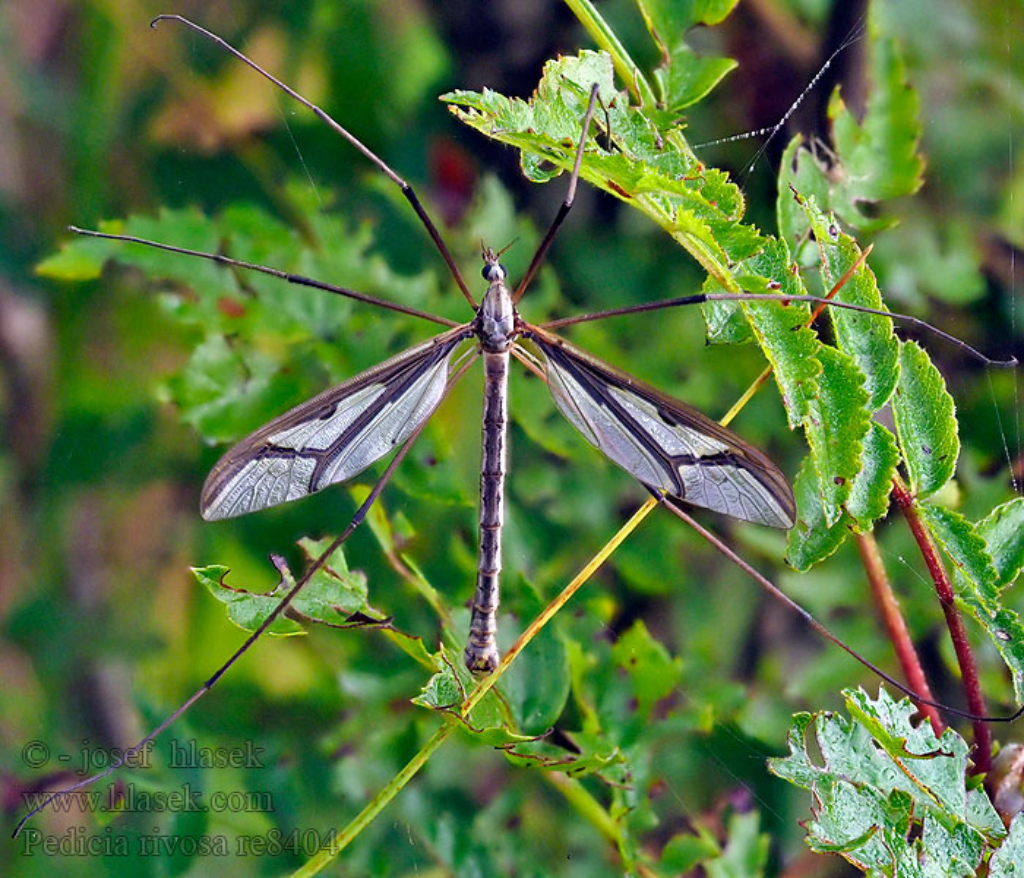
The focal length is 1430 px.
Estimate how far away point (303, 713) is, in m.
0.16
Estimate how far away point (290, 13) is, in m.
0.18
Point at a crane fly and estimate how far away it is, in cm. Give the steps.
Location: (432, 373)
Edge pixels: (88, 234), (973, 351)
Apparent size = sqrt((973 - 88)^2 + (351 - 234)^2) = 893 px
Real size: about 7.6 cm
Distance from the camera = focal length * real size / apparent size = 1430 * 7.6 / 893 = 12.2 cm
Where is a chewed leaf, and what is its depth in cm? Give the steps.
Location: (620, 166)
Edge pixels: (451, 92), (761, 242)
Apparent size = sqrt((761 - 451)^2 + (242 - 92)^2) = 344 px
Real size: about 2.5 cm
Distance from the camera = focal length * real size / apparent size = 1430 * 2.5 / 344 = 10.4 cm
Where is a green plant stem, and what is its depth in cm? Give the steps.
Location: (468, 701)
Edge pixels: (302, 877), (653, 499)
Apparent size = sqrt((653 - 302)^2 + (877 - 499)^2) = 516 px
Real size: about 4.1 cm
Distance from the camera = focal length * real size / apparent size = 1430 * 4.1 / 516 = 11.4 cm
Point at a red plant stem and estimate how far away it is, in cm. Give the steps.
Location: (951, 625)
Edge pixels: (898, 479), (989, 766)
Apparent size = sqrt((989 - 898)^2 + (766 - 479)^2) = 301 px
Real size: about 2.2 cm
Distance from the camera = focal length * real size / apparent size = 1430 * 2.2 / 301 = 10.5 cm
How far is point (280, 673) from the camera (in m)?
0.17
